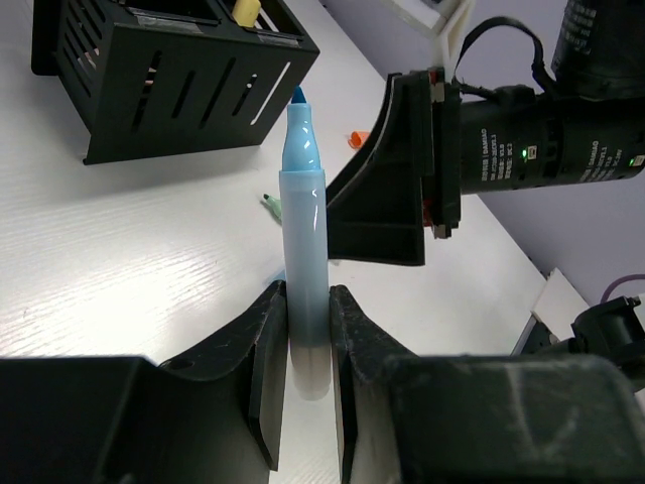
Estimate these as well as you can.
State how much farther from the camera the surface at column 266, row 249 is than the surface at column 321, row 191. A rough figure will do. Answer in a sentence.
Answer: The depth of the surface at column 266, row 249 exceeds that of the surface at column 321, row 191 by 10 inches.
State how much farther from the camera the surface at column 16, row 277 is than the barrel at column 304, row 252. A rough figure will do. Answer in a sentence.
Answer: The depth of the surface at column 16, row 277 exceeds that of the barrel at column 304, row 252 by 5 inches.
State how much farther from the camera the surface at column 265, row 224 is than the surface at column 559, row 40. A rough figure will do. Answer in a sentence.
Answer: The depth of the surface at column 265, row 224 exceeds that of the surface at column 559, row 40 by 8 inches.
State how much farther from the camera the surface at column 422, row 301 is than the surface at column 218, row 353. A rough figure will do. Answer in a sentence.
Answer: The depth of the surface at column 422, row 301 exceeds that of the surface at column 218, row 353 by 15 inches.
